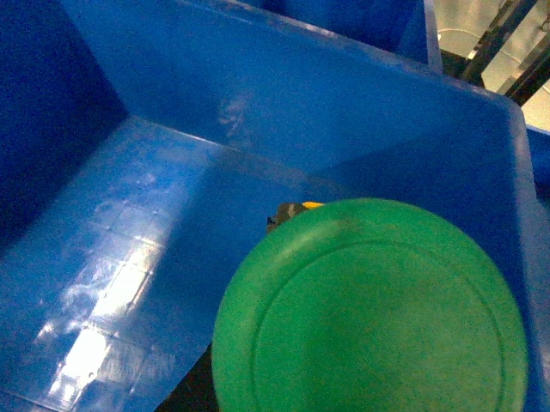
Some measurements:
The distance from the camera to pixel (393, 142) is 37 cm.
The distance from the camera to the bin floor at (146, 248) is 36 cm.
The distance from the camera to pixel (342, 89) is 34 cm.
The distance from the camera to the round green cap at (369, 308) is 7 cm.
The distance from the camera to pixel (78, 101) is 42 cm.
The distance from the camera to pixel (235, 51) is 34 cm.
